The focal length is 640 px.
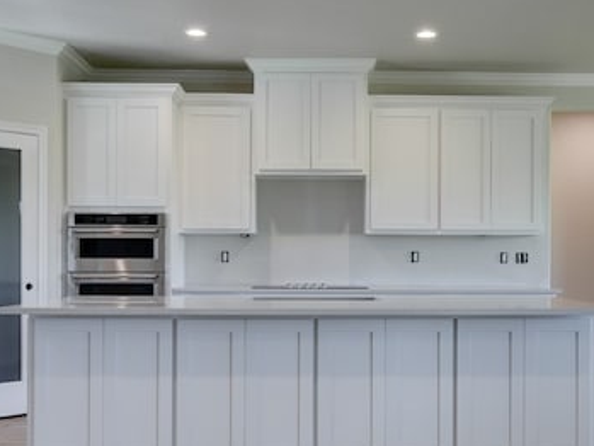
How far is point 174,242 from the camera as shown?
499cm

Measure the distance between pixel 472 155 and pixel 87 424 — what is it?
362cm

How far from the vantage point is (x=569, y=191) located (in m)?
6.81

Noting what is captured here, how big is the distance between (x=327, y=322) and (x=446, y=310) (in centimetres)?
56

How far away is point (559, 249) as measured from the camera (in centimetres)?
683

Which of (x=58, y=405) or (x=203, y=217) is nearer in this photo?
(x=58, y=405)

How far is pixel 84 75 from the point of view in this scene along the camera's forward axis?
5.28 meters

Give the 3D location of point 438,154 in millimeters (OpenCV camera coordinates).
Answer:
(1131, -551, 5224)

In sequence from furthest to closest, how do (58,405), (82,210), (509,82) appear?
(509,82), (82,210), (58,405)

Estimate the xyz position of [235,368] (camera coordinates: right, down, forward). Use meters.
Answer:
(-0.30, 0.70, 3.05)

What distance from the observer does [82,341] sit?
9.87 ft

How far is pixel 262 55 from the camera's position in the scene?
4981mm

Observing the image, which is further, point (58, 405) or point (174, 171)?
point (174, 171)

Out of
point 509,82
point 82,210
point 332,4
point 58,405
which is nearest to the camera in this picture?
point 58,405

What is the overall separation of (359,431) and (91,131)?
10.1ft

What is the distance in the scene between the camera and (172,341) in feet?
9.98

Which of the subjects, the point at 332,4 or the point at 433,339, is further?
the point at 332,4

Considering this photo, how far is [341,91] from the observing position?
5.09 metres

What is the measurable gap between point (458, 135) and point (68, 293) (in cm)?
330

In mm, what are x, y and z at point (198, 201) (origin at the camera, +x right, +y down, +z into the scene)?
(-799, -170, 5122)

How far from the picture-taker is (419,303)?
10.5 ft

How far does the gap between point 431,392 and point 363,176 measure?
2367 mm

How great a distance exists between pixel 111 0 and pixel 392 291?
287cm
